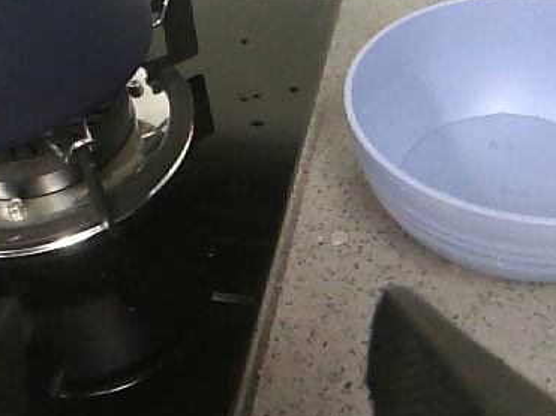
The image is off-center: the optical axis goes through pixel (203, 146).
Operator: In cm, how far is the burner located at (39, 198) from the fingertips along x, y and z, given camera axes x right, y down, z forward? Positive values mean it lies in that axis's positive direction from the fingertips.
Robot: (-8.6, -0.5, 26.2)
